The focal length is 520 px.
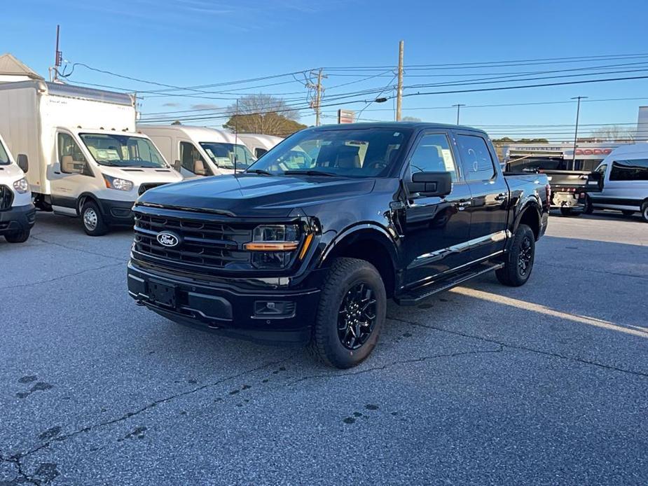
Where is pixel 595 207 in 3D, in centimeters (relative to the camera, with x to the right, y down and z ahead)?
(947, -124, 1831)

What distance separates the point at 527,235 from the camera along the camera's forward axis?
6.66 meters

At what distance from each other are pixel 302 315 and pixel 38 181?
9.63 metres

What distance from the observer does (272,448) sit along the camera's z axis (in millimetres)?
2918

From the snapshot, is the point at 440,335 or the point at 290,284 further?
the point at 440,335

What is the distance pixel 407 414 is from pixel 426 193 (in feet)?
6.28

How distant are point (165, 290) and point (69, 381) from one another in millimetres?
911

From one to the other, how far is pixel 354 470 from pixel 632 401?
211 centimetres

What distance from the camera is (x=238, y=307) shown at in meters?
3.45

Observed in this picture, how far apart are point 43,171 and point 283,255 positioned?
30.7 ft

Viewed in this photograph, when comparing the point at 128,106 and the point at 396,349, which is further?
the point at 128,106

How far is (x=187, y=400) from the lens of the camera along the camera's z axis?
344cm

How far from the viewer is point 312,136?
17.3 feet

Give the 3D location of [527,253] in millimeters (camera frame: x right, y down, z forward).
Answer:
(2649, 141, 6812)

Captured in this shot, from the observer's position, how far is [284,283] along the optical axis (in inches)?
137

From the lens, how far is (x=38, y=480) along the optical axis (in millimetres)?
2570

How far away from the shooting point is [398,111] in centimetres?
3038

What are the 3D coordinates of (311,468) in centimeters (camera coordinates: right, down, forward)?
(-7, 118, 275)

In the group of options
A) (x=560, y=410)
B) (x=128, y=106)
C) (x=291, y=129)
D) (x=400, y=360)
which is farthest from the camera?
(x=291, y=129)

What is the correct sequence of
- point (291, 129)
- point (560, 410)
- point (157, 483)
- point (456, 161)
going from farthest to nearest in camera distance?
point (291, 129) > point (456, 161) > point (560, 410) > point (157, 483)

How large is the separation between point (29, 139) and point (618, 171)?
56.4 feet

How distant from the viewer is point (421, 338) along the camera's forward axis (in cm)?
471

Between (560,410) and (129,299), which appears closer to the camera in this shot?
(560,410)
